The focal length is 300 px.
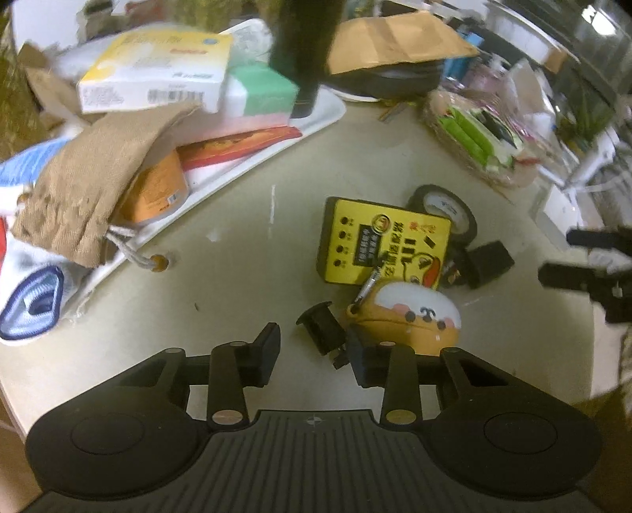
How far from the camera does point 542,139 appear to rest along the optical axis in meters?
0.471

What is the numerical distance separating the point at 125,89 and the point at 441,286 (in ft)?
0.933

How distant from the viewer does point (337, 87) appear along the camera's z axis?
35.3 cm

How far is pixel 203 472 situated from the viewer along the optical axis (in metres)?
0.043

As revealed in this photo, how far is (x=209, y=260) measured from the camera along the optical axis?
19.5cm

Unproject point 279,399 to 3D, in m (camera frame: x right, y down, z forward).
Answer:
(-0.020, 0.079, 0.157)

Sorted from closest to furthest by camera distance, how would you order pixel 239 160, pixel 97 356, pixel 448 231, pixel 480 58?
pixel 97 356, pixel 448 231, pixel 239 160, pixel 480 58

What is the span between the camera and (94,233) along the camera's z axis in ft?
0.401

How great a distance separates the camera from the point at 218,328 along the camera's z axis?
17.2 centimetres

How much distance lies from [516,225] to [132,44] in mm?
458

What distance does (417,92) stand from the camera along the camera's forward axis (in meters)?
0.378

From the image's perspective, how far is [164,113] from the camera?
14.3cm

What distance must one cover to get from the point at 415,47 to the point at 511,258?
286 millimetres

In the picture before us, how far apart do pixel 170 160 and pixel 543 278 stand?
261 mm

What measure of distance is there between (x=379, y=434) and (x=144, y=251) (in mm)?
192

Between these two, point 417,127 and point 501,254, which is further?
point 417,127

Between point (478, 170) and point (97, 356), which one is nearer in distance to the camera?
point (97, 356)

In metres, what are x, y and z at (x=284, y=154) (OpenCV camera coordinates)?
(-0.028, -0.106, 0.272)

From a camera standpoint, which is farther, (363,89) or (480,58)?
(480,58)

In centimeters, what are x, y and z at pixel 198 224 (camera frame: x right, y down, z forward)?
(-8.6, -2.9, 20.8)

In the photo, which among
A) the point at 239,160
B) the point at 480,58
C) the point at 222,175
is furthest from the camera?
the point at 480,58

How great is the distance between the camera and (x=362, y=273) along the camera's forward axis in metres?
0.184

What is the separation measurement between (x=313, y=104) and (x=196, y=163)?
16.3 cm
